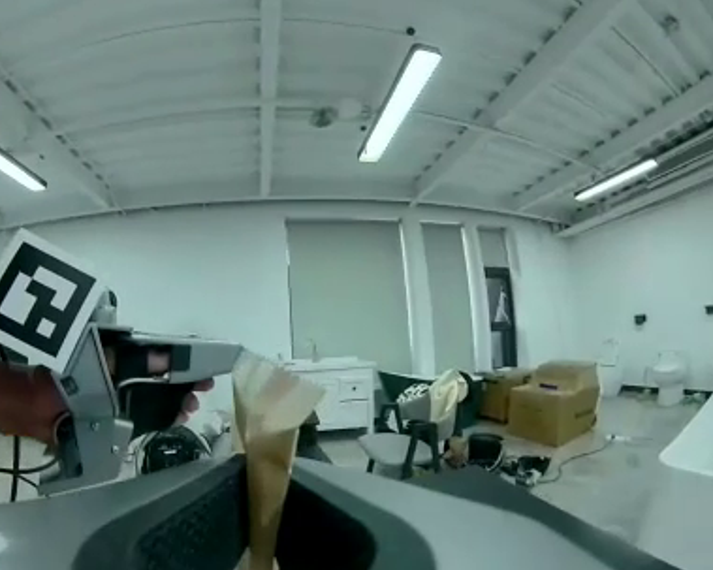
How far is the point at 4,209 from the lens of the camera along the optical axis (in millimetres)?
1831

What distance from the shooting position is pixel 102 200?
2301 mm

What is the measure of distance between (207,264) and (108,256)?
4.226 ft

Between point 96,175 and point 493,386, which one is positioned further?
point 493,386

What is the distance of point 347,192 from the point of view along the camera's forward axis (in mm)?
3429

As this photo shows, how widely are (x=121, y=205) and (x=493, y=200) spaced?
4911mm

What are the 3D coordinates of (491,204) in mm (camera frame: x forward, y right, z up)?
(4136, 1949, 1141)

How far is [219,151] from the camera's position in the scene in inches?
96.79

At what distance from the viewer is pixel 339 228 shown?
12.003 ft

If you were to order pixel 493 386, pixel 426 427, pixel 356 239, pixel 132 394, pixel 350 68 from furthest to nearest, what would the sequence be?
1. pixel 356 239
2. pixel 493 386
3. pixel 350 68
4. pixel 426 427
5. pixel 132 394

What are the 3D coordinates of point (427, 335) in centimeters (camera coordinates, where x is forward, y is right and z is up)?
(366.3, 90.6, -61.7)

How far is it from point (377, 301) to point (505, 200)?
2.477 m

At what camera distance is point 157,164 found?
7.698 feet

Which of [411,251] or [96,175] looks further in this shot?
[411,251]

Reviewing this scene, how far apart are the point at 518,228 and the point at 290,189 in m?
3.525

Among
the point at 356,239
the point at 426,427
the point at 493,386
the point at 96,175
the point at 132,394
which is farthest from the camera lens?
the point at 356,239

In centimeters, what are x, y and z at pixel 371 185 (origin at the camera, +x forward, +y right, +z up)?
(354.3, 21.6, 121.2)

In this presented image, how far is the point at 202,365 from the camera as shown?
170mm

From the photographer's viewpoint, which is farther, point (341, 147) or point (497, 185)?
point (497, 185)

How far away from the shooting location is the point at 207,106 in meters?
1.844

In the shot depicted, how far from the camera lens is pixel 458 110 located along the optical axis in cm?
245.3

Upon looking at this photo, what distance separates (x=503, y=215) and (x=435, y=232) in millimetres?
1267

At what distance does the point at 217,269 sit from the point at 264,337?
951 mm
